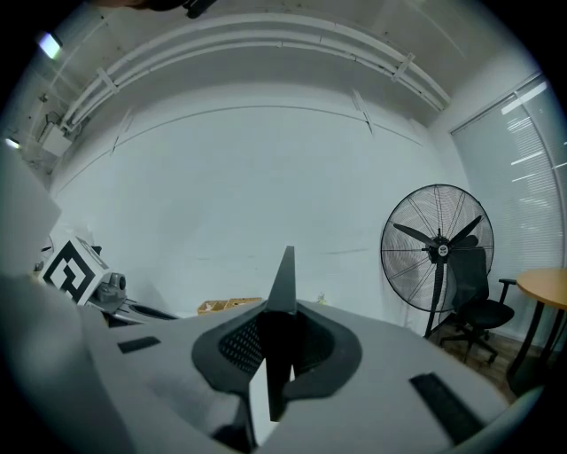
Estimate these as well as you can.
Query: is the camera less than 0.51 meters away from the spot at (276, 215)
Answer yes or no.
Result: No.
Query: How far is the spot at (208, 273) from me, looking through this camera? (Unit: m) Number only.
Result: 0.637
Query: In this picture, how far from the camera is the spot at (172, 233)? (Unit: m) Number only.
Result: 0.635
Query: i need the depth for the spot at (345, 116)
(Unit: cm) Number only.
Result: 84.0
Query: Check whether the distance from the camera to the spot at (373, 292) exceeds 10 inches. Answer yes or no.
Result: Yes.
